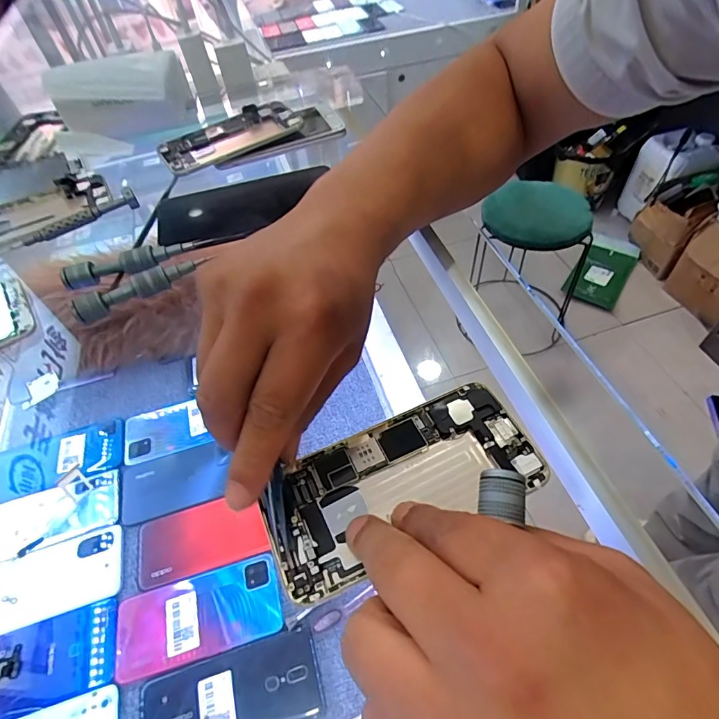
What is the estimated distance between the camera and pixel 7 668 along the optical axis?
41.4 cm

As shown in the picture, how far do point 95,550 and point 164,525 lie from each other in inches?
2.94

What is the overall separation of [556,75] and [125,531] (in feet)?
1.941

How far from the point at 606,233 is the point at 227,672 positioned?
188.6 cm

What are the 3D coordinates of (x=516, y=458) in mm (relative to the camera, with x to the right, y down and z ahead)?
(80, 50, 223)

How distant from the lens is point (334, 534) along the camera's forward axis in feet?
0.692

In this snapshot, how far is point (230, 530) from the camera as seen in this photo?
0.482m

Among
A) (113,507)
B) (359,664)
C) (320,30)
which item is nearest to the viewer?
(359,664)

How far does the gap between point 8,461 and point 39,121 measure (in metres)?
0.416

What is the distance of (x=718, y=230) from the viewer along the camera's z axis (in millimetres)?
1235

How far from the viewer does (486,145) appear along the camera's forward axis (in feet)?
1.060

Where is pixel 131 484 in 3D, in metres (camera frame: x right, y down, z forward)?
(-0.272, 0.149, 0.526)

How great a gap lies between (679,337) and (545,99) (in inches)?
52.23

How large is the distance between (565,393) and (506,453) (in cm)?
125.2

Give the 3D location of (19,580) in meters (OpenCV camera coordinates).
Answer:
(-0.366, 0.238, 0.474)

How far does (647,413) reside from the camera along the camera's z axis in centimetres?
124.0

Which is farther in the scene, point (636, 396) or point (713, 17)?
point (636, 396)

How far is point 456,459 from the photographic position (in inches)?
8.94

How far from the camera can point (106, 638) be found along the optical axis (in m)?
0.430

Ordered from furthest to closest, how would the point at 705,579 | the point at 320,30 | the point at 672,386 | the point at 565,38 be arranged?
1. the point at 320,30
2. the point at 672,386
3. the point at 705,579
4. the point at 565,38

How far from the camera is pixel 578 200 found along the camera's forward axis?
113.0 cm

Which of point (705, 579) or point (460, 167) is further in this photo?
point (705, 579)
